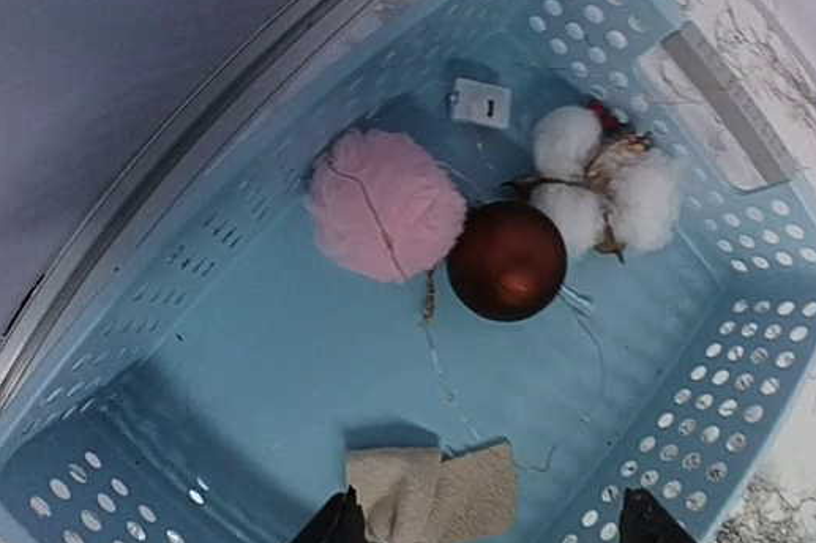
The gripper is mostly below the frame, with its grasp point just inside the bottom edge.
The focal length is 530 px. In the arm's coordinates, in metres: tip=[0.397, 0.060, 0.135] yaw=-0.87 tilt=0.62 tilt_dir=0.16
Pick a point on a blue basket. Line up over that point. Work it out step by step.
Blue basket: pixel (172, 441)
Spot straight below the gripper: (384, 396)
Gap right in the image: about -0.092 m
Gap up in the image: about -0.019 m
Image right, in the arm's axes = (cos(yaw), sin(yaw)) = (cos(-0.87), sin(-0.87)) = (0.645, -0.764)
Image up, in the arm's axes = (-sin(yaw), cos(yaw)) = (0.764, 0.645)
Move = gap right * image right + gap up * image up = -0.092 * (0.645, -0.764) + (-0.019) * (0.764, 0.645) = (-0.074, 0.058) m
Target = tip + move = (0.397, 0.060) + (-0.074, 0.058) = (0.323, 0.118) m
Length of the move = sqrt((-0.074)^2 + 0.058^2) = 0.094 m
Lined up before the move (within 0.02 m)? 0.094 >= 0.02, so no
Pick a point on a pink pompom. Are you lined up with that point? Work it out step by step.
Pink pompom: pixel (379, 201)
Spot straight below the gripper: (384, 396)
Gap right in the image: about -0.007 m
Gap up in the image: about 0.075 m
Image right, in the arm's axes = (cos(yaw), sin(yaw)) = (cos(-0.87), sin(-0.87)) = (0.645, -0.764)
Image up, in the arm's axes = (-sin(yaw), cos(yaw)) = (0.764, 0.645)
Move = gap right * image right + gap up * image up = -0.007 * (0.645, -0.764) + 0.075 * (0.764, 0.645) = (0.053, 0.054) m
Target = tip + move = (0.397, 0.060) + (0.053, 0.054) = (0.450, 0.114) m
Length of the move = sqrt(0.053^2 + 0.054^2) = 0.076 m
Lined up (within 0.02 m)? 0.076 >= 0.02, so no
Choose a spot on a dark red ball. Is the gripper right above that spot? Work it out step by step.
Dark red ball: pixel (510, 256)
Spot straight below the gripper: (384, 396)
Gap right in the image: about 0.043 m
Gap up in the image: about 0.058 m
Image right, in the arm's axes = (cos(yaw), sin(yaw)) = (cos(-0.87), sin(-0.87)) = (0.645, -0.764)
Image up, in the arm's axes = (-sin(yaw), cos(yaw)) = (0.764, 0.645)
Move = gap right * image right + gap up * image up = 0.043 * (0.645, -0.764) + 0.058 * (0.764, 0.645) = (0.072, 0.005) m
Target = tip + move = (0.397, 0.060) + (0.072, 0.005) = (0.469, 0.065) m
Length of the move = sqrt(0.072^2 + 0.005^2) = 0.072 m
Lined up (within 0.02 m)? 0.072 >= 0.02, so no
